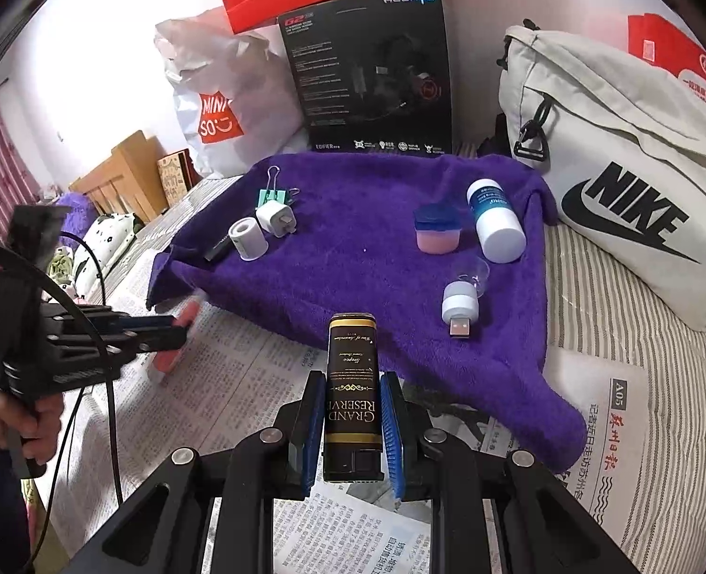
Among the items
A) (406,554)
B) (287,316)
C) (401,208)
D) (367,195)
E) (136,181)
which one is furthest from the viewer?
(136,181)

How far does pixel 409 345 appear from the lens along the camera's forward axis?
0.140 m

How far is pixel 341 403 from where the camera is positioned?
10.9cm

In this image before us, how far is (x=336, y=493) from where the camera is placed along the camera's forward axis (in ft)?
0.418

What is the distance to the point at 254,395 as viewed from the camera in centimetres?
17.6

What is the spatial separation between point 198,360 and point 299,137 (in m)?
0.355

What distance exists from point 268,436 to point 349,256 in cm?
18.0

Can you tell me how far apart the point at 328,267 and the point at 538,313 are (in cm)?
16.1

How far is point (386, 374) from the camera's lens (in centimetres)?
11.4

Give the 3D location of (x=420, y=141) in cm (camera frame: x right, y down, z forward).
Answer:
(8.6, -18.7, 33.3)

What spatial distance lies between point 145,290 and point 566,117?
46.4 centimetres

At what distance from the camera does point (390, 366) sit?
0.158 meters

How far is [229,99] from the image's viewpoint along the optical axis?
0.296 meters

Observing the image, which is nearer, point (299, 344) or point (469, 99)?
point (299, 344)

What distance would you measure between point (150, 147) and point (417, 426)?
3.284ft

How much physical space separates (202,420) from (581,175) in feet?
1.157

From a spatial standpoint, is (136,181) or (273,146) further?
(136,181)

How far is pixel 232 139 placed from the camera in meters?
0.357

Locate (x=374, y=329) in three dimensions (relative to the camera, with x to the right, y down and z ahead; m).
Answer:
(0.010, 0.020, 0.136)

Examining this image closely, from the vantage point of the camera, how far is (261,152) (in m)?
0.392

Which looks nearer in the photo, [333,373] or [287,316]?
[333,373]

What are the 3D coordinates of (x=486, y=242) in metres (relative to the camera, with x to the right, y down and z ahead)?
(0.097, -0.034, 0.194)

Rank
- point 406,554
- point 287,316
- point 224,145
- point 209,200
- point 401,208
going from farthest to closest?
point 209,200
point 224,145
point 401,208
point 287,316
point 406,554
